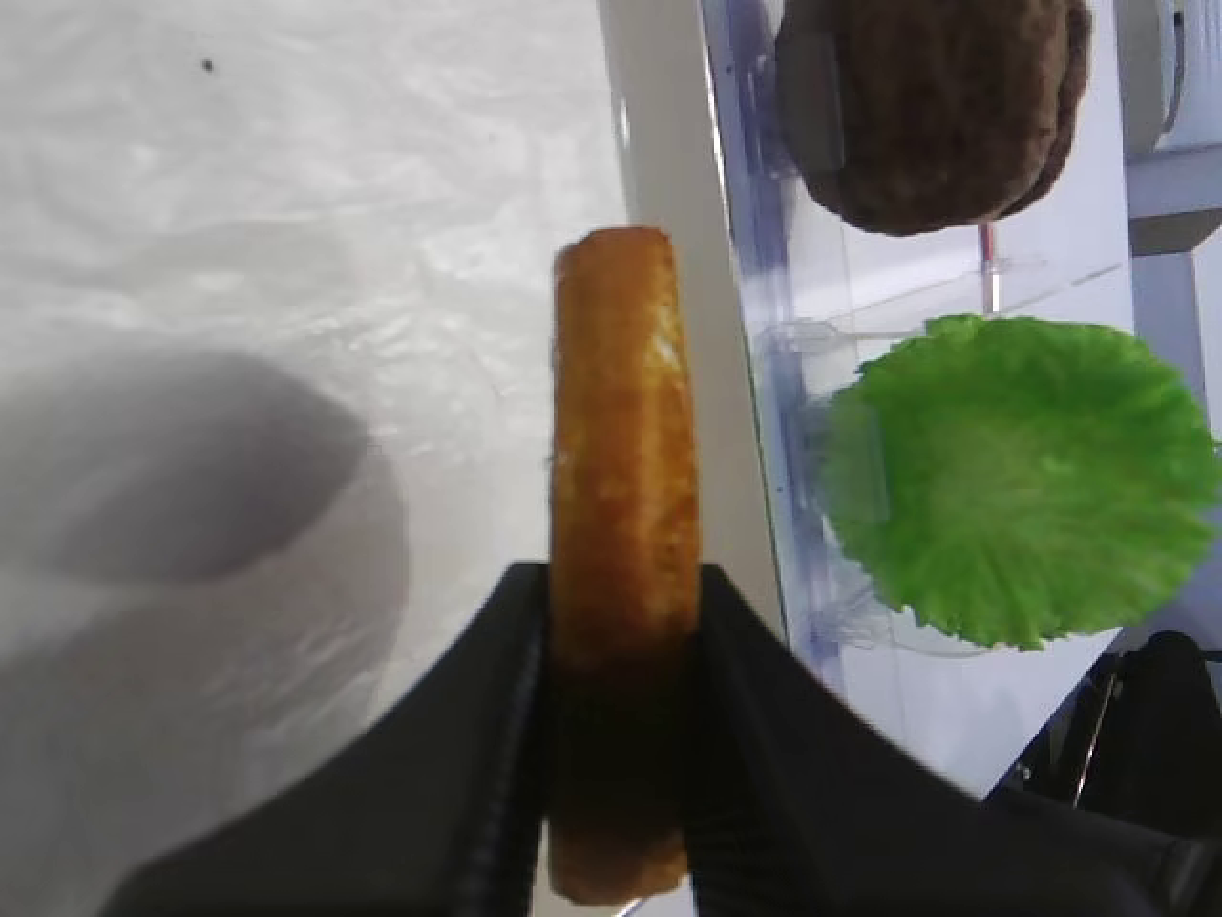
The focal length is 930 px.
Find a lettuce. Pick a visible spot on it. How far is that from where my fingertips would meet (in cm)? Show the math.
Where the fingertips would meet: at (621, 630), depth ≈ 12.1 cm
Lettuce: at (1051, 469), depth ≈ 29.2 cm
Ahead = object depth - fingertip depth = 29.2 - 12.1 = 17.1 cm
Right of the fingertips ≈ 13.5 cm
Down from the fingertips ≈ -1.1 cm
Straight-line distance = √(ahead² + right² + down²) = √(17.1² + 13.5² + (-1.1)²) = 21.8 cm
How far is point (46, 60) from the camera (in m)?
0.16
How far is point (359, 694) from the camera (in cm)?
20.3
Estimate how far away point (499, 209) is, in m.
0.23
